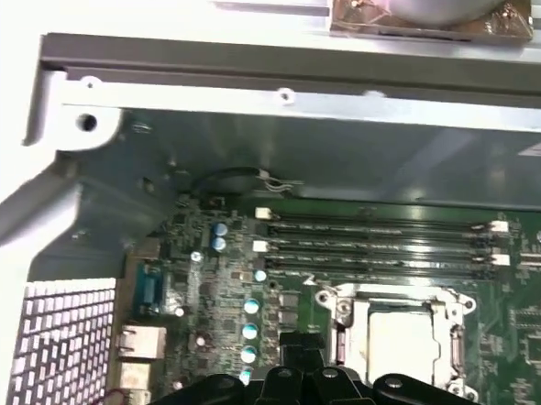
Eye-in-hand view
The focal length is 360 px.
| sensor-to-spot at pixel (533, 212) distance | 240 mm |
| the spot at pixel (130, 320)/the spot at pixel (267, 103) farther from lens | The spot at pixel (130, 320) |
| the spot at pixel (454, 59) z distance from camera | 94 mm |
| the spot at pixel (428, 289) z-depth | 230 mm |
| depth of the spot at pixel (214, 72) | 95 mm |
| d(the spot at pixel (267, 103), the spot at pixel (428, 289)) | 189 mm |
| depth of the spot at pixel (7, 45) | 93 mm |
